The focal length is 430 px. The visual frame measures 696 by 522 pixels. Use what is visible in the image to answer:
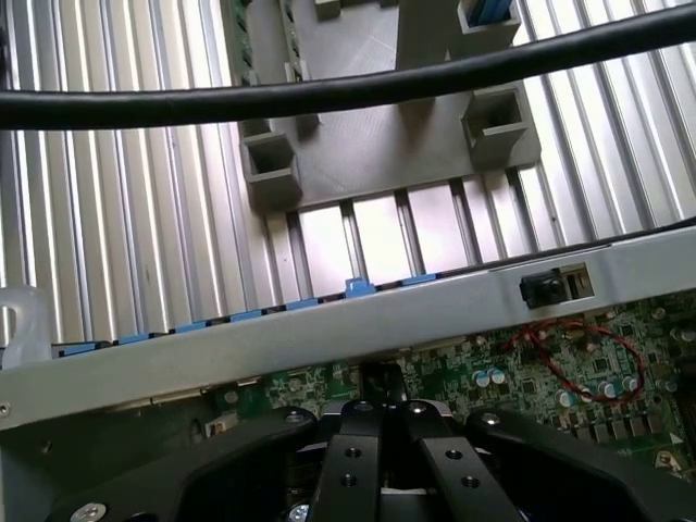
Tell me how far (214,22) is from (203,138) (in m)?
0.099

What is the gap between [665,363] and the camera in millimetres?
256

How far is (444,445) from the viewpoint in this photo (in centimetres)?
9.1

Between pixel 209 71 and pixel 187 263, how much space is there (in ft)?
0.496

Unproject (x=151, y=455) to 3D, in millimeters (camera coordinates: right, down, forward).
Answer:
(-96, 93, 208)

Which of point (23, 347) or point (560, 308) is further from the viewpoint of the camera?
point (23, 347)

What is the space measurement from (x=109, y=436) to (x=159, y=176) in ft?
0.660

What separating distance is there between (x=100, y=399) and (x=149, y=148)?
0.248 metres

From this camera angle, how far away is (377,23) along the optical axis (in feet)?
1.049

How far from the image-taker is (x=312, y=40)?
1.053ft

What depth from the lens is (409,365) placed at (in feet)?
0.883

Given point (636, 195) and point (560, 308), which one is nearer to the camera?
point (560, 308)

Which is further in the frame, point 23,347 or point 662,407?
point 662,407

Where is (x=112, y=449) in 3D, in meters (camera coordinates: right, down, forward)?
(-0.099, 0.078, 0.179)

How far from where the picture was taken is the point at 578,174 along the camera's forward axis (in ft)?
0.982

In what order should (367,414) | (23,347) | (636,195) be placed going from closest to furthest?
(367,414)
(23,347)
(636,195)

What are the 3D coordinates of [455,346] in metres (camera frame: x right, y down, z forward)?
(0.068, 0.050, 0.268)

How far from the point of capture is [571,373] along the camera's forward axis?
0.851ft

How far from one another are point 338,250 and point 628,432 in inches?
8.30

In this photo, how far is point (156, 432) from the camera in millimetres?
214

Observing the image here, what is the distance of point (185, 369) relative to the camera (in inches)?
4.88

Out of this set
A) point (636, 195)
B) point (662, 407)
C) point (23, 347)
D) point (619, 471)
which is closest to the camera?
point (619, 471)
